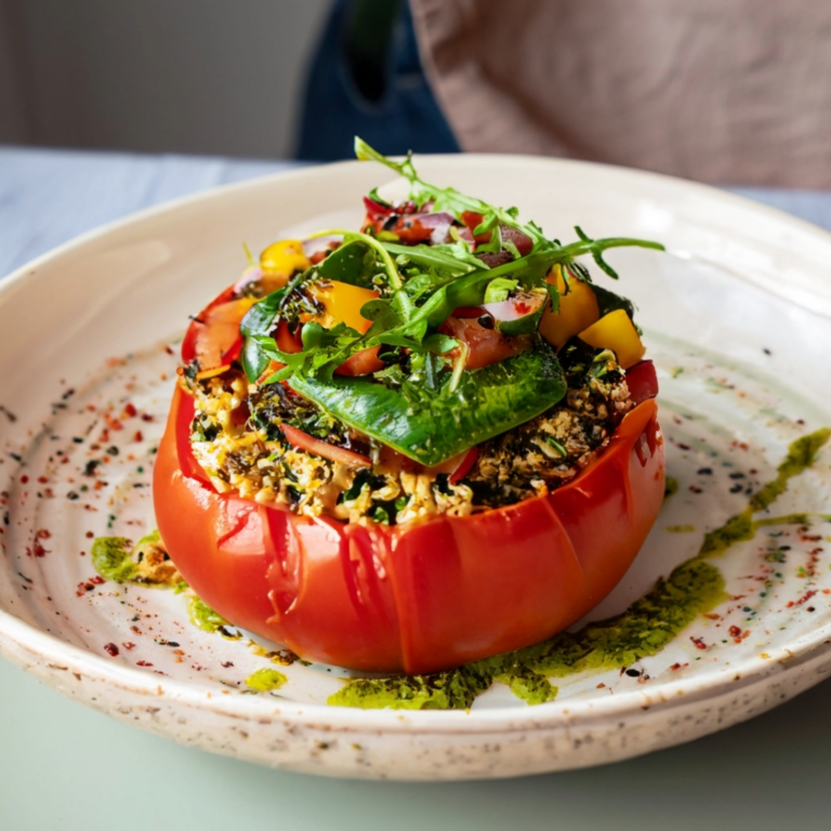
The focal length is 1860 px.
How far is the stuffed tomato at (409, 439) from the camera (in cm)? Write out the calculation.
Edges: (362, 140), (362, 669)
Real span: about 10.3 cm
Span in pixels = 669 - 140 = 529 px
Distance from the camera = focal length * real span / span in pixels = 1860 * 10.3 / 529 = 36.2 cm
